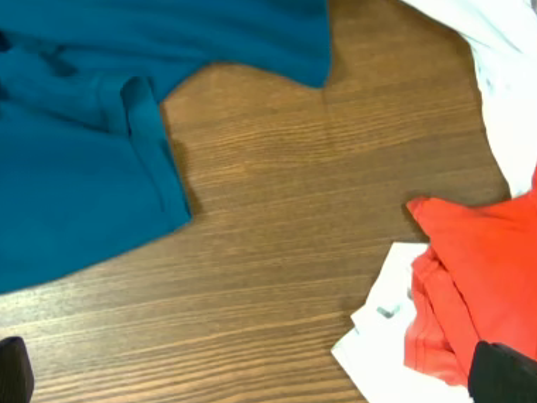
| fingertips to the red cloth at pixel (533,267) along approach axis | 21.0 centimetres |
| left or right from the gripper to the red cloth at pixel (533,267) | right |
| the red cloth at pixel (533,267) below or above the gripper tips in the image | above |
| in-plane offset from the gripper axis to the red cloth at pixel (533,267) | right: 19.9 centimetres, down: 11.6 centimetres |
